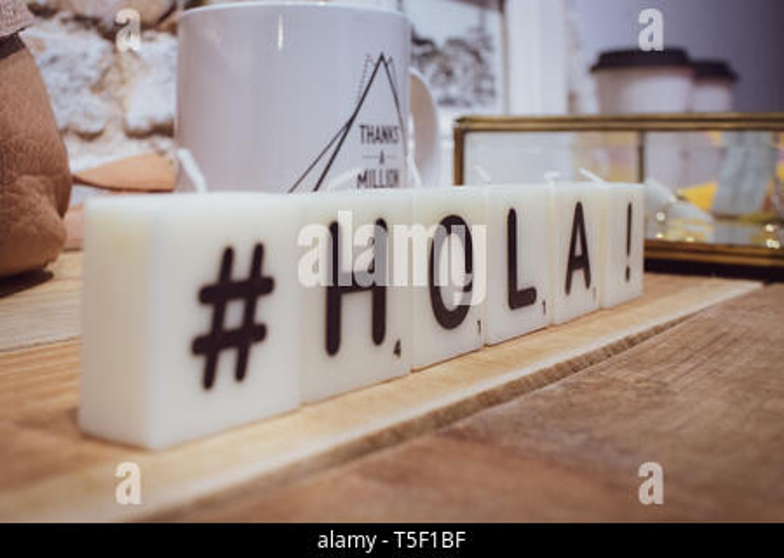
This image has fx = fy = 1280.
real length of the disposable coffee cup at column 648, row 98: 110 millimetres
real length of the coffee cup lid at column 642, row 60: 75 millimetres
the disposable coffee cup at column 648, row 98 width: 73 millimetres
